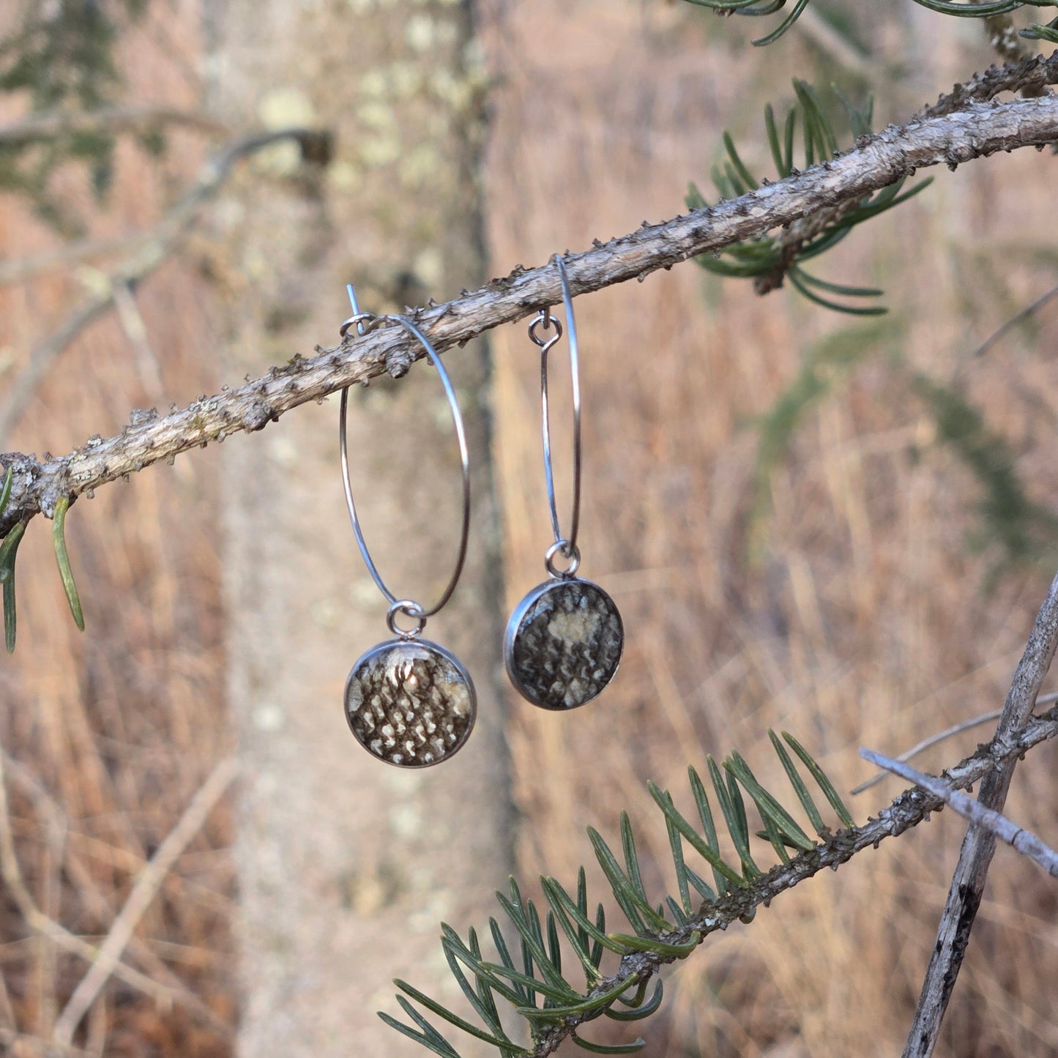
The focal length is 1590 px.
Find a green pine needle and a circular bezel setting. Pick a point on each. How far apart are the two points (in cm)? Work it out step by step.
Green pine needle: at (66, 561), depth ≈ 14.9 cm
Circular bezel setting: at (563, 643), depth ≈ 18.5 cm
Offset across the image ≈ 4.8 cm
Depth offset = 18.5 - 14.9 = 3.6 cm
Total distance = √(offset across the image² + depth offset²) = √(4.8² + 3.6²) = 6.0 cm
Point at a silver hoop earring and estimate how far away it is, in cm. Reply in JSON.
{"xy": [406, 667], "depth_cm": 18.5}
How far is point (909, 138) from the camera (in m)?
0.142
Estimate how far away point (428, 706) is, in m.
0.184
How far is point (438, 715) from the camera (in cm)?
18.5
